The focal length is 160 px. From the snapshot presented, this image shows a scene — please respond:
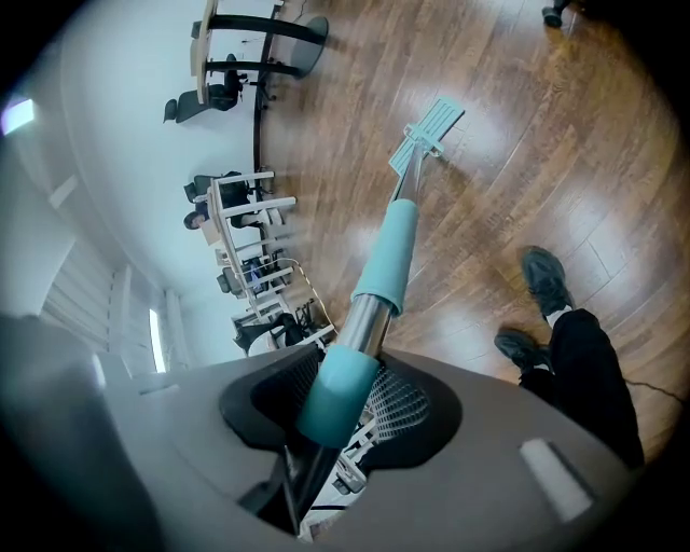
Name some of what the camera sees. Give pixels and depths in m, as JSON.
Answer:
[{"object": "teal sleeve", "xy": [343, 394], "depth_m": 0.069}]

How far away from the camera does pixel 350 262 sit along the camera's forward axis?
2.772ft

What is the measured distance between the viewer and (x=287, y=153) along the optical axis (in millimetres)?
1010

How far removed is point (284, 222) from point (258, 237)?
105.9 centimetres

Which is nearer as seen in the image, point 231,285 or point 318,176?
point 318,176

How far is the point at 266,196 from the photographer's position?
1.57 m

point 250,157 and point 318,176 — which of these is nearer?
point 318,176

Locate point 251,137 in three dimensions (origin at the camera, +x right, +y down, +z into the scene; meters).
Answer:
(-1.006, -1.420, 1.284)

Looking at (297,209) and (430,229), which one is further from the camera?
(297,209)

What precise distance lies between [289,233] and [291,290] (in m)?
0.92

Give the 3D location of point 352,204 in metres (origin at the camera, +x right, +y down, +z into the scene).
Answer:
(0.023, -0.298, 0.690)

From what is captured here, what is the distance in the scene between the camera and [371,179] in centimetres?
56.0

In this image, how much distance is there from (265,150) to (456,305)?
2007mm

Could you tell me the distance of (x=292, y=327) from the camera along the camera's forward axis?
139.1 centimetres

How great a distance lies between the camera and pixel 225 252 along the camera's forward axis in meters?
1.27

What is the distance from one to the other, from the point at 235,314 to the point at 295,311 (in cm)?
131.7

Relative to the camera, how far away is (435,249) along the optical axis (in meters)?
0.46

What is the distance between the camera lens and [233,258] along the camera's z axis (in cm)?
118.8
